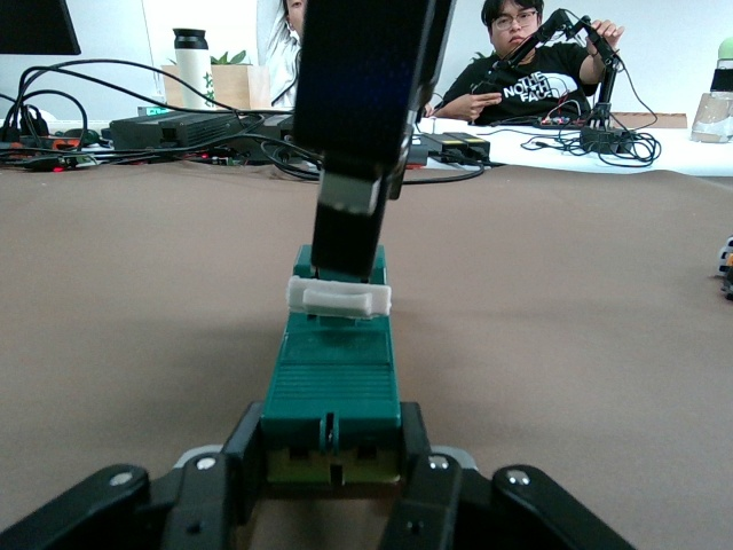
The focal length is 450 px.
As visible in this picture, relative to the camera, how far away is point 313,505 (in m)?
0.139

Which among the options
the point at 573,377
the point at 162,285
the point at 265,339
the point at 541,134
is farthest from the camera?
the point at 541,134

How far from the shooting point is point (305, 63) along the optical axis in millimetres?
127

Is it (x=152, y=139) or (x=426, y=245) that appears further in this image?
(x=152, y=139)

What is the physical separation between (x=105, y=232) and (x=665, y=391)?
1.338ft

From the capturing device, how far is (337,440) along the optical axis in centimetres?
13.2

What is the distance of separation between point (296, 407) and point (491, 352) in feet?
0.375

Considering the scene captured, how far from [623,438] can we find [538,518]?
9.3 centimetres

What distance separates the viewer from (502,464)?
15.4cm

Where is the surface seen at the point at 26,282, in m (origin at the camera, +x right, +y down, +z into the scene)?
(-0.222, 0.002, 0.285)

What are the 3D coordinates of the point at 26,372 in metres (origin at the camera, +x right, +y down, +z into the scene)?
(-0.155, 0.042, 0.199)

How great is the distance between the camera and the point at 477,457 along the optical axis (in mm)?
157

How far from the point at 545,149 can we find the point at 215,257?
721 mm

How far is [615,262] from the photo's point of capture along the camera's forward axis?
12.59 inches

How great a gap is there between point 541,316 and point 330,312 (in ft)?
0.462

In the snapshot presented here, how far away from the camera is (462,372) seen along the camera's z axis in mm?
202

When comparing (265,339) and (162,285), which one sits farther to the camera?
(162,285)

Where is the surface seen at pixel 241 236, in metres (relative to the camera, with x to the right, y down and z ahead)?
(-0.106, -0.036, 0.366)

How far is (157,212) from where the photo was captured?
424 millimetres

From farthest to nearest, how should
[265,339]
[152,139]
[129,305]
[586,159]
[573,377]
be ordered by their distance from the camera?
[586,159] → [152,139] → [129,305] → [265,339] → [573,377]

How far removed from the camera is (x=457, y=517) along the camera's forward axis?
105 mm

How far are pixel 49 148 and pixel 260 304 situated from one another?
0.627 metres

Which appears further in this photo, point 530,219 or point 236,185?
point 236,185
